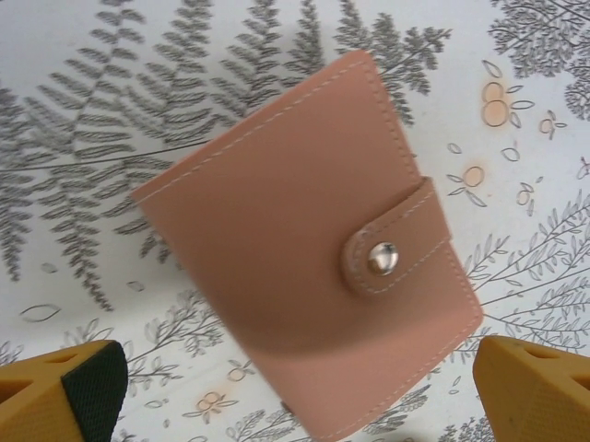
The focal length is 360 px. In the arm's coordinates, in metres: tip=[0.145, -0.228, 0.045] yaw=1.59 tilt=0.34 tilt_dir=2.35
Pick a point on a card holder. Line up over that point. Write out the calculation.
Card holder: at (313, 258)
Going straight down, the gripper lands at: (284, 325)
Error right in the picture ≈ 0.008 m
Error up in the picture ≈ 0.021 m
Picture right, in the arm's axes = (cos(yaw), sin(yaw)) = (cos(1.59), sin(1.59)) = (-0.019, 1.000)
Picture up, in the arm's axes = (-sin(yaw), cos(yaw)) = (-1.000, -0.019)
Move = error right * picture right + error up * picture up = 0.008 * (-0.019, 1.000) + 0.021 * (-1.000, -0.019) = (-0.021, 0.008) m
Goal = tip + move = (0.145, -0.228) + (-0.021, 0.008) = (0.124, -0.220) m
Distance to move = sqrt((-0.021)^2 + 0.008^2) = 0.022 m
Lined up before the move (within 0.02 m)? 0.022 >= 0.02, so no
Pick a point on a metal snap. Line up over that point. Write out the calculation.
Metal snap: at (382, 259)
Going straight down, the gripper lands at: (284, 325)
Error right in the picture ≈ 0.028 m
Error up in the picture ≈ 0.020 m
Picture right, in the arm's axes = (cos(yaw), sin(yaw)) = (cos(1.59), sin(1.59)) = (-0.019, 1.000)
Picture up, in the arm's axes = (-sin(yaw), cos(yaw)) = (-1.000, -0.019)
Move = error right * picture right + error up * picture up = 0.028 * (-0.019, 1.000) + 0.020 * (-1.000, -0.019) = (-0.021, 0.028) m
Goal = tip + move = (0.145, -0.228) + (-0.021, 0.028) = (0.124, -0.200) m
Distance to move = sqrt((-0.021)^2 + 0.028^2) = 0.035 m
Lined up before the move (within 0.02 m)? 0.035 >= 0.02, so no
